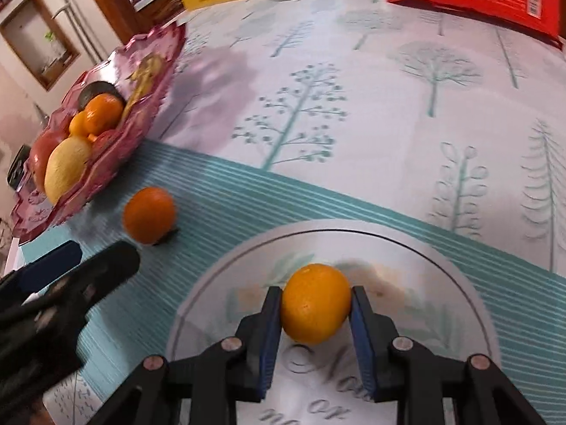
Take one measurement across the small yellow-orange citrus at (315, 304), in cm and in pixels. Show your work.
Actual size ≈ 3.7 cm
Edge pixels: (313, 345), (318, 263)
Size in the image = √((318 - 313)² + (345 - 263)²) = 82 px
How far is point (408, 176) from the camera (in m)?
0.16
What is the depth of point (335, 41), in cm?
23.1
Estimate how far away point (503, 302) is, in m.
0.12
